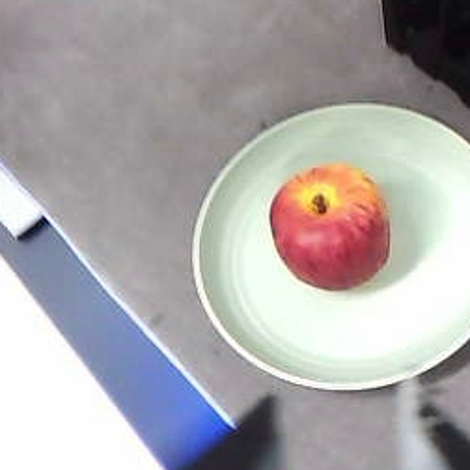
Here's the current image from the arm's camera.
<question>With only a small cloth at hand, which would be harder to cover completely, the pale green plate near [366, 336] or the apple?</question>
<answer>the pale green plate</answer>
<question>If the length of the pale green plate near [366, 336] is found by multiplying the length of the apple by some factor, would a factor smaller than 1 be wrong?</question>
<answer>yes</answer>
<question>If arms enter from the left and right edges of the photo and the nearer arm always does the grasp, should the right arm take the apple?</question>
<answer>yes</answer>
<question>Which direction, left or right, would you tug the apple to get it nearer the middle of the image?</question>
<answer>left</answer>
